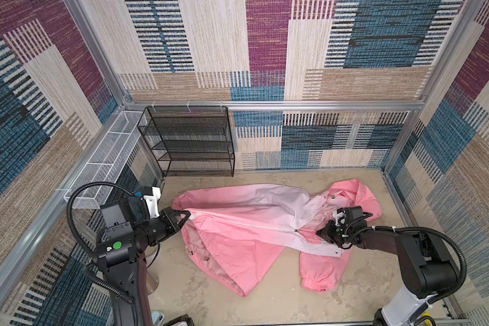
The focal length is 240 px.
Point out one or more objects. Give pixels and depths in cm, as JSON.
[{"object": "black wire shelf rack", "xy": [186, 141], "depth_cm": 111.9}]
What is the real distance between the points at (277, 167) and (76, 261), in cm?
90.6
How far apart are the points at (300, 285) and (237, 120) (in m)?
0.723
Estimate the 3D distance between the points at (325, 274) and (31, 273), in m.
0.849
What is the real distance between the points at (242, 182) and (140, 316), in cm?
83.0
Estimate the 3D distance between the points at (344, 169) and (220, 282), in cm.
83.9
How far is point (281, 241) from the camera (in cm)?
88.2
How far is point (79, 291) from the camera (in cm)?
72.6
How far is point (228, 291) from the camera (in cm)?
85.1
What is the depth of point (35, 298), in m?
0.585
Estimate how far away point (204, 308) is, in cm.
82.4
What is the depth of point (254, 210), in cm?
90.0
